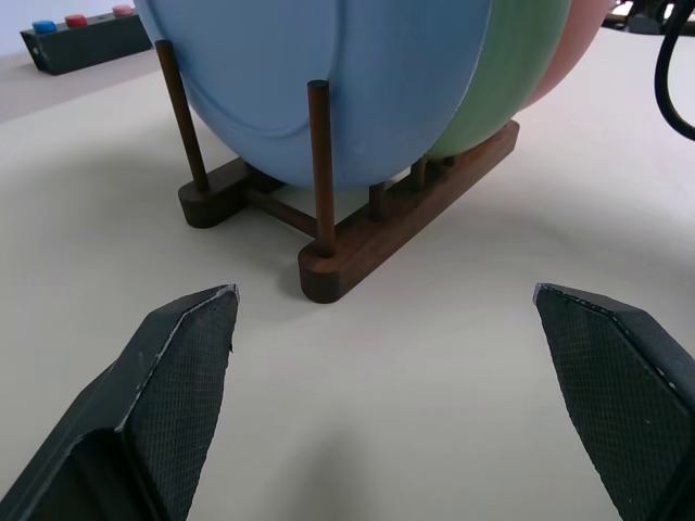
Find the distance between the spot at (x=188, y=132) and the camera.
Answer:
241 millimeters or so.
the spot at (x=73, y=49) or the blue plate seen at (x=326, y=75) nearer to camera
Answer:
The blue plate seen at (x=326, y=75) is closer to the camera.
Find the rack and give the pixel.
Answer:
(x=401, y=216)
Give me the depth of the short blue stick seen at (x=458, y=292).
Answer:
I don't see a short blue stick.
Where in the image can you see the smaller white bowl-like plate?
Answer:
I can't see the smaller white bowl-like plate here.
